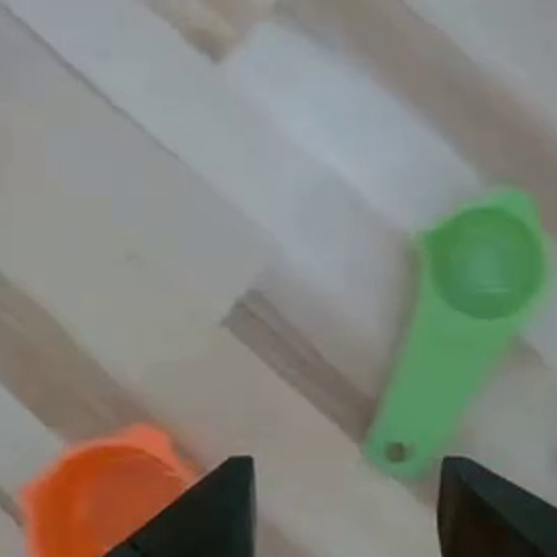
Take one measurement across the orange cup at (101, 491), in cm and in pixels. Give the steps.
Physical span: about 7.2 cm
Endpoints: (30, 547), (169, 439)
Apparent span = sqrt((169 - 30)^2 + (547 - 439)^2) = 176 px
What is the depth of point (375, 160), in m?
0.312
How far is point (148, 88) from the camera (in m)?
0.312
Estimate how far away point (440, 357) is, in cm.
29.4
